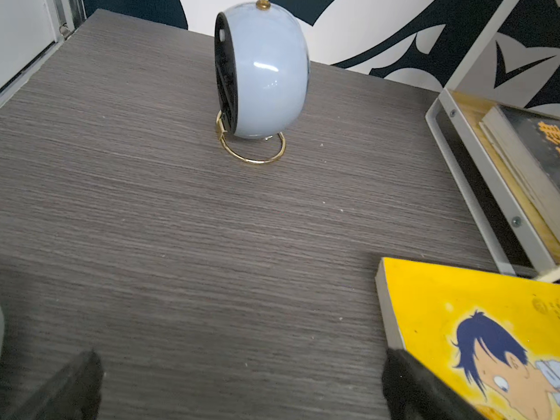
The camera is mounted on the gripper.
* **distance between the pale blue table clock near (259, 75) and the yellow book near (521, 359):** 223mm
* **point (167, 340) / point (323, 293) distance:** 100mm
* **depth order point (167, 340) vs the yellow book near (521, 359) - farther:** the yellow book near (521, 359)
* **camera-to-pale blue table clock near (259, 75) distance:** 185mm
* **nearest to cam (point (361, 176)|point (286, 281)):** point (286, 281)
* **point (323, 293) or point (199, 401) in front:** point (199, 401)
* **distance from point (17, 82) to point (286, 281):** 362mm
